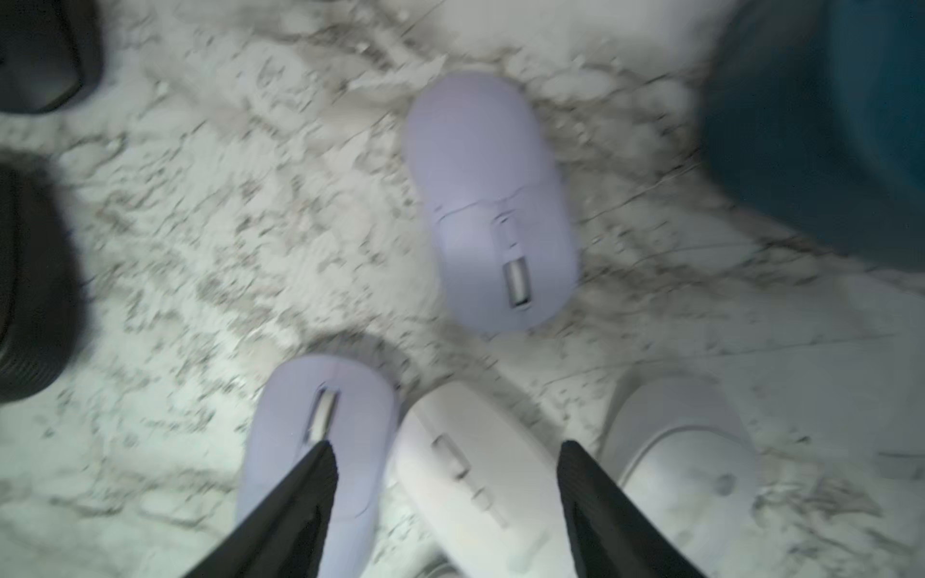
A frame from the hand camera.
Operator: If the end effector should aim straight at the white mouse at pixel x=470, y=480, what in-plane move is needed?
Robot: 0.3 in to the right, then 1.6 in down.
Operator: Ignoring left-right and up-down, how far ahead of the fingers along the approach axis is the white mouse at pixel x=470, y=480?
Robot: Approx. 0.9 in.
